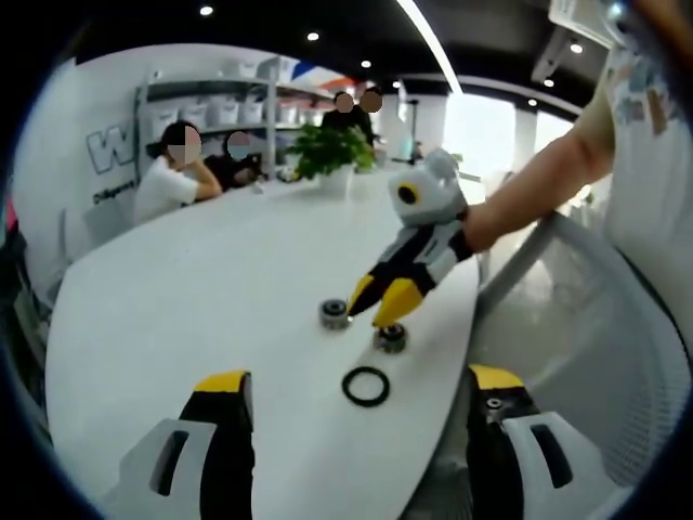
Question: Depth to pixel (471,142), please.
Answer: 4014 millimeters.

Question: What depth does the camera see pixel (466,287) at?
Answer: 369 millimeters.

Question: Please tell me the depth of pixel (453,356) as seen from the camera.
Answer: 243 millimeters.

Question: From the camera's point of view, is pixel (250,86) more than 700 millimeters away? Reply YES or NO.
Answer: YES.

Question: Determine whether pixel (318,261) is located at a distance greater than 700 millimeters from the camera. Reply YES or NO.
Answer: NO.

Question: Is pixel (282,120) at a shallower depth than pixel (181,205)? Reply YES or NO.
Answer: NO.

